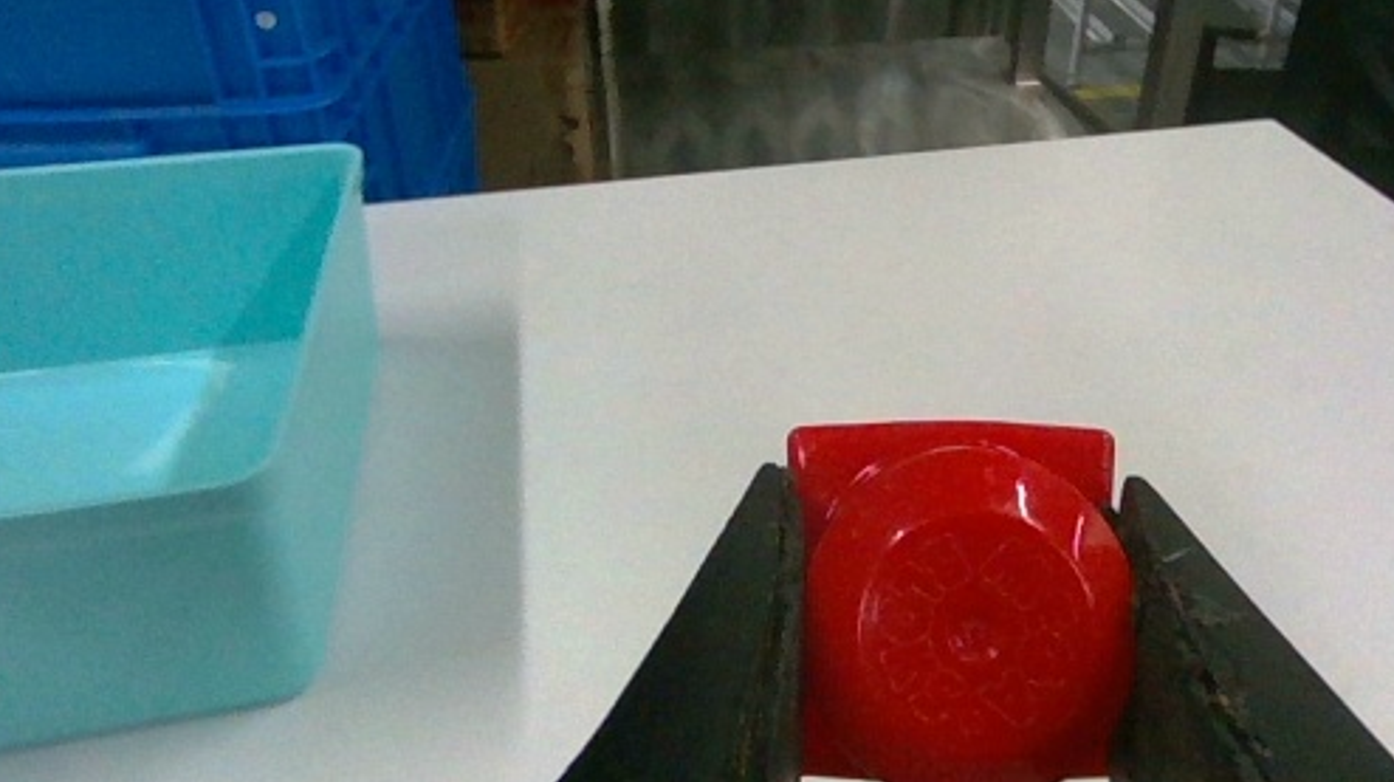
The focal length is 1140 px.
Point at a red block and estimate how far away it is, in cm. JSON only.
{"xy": [963, 619], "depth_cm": 8.4}
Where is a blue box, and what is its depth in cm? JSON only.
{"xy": [117, 416], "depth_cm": 50.5}
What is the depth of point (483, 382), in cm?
53.7
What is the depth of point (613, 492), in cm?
47.6
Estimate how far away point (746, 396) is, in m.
0.538
